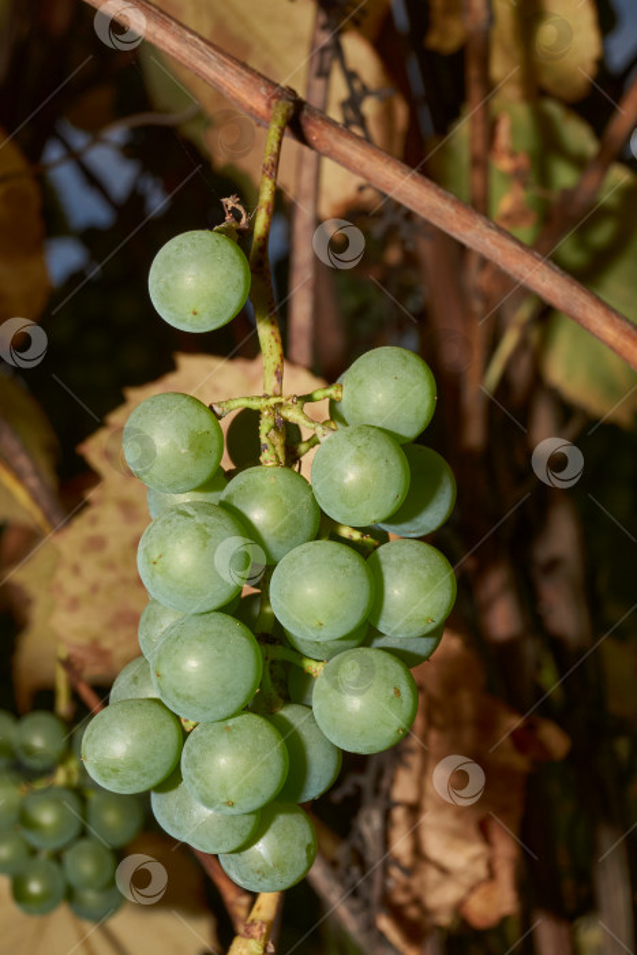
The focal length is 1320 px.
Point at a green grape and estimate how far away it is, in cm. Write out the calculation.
Location: (195, 557)
Edge pixels: (138, 568), (258, 547)
Size in the image = √((258 - 138)² + (568 - 547)²) = 122 px
Physical size ≈ 1.7 cm
Distance = focal length · physical size / size in the image = 1320 · 1.7 / 122 = 18.4 cm
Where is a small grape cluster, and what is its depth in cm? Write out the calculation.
Location: (287, 640)
Edge pixels: (197, 845), (377, 349)
Size in the image = √((377 - 197)² + (845 - 349)²) = 528 px
Physical size ≈ 7.6 cm
Distance = focal length · physical size / size in the image = 1320 · 7.6 / 528 = 19.0 cm
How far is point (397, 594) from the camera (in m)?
0.20
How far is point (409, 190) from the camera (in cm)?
21.7
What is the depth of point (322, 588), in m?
0.18
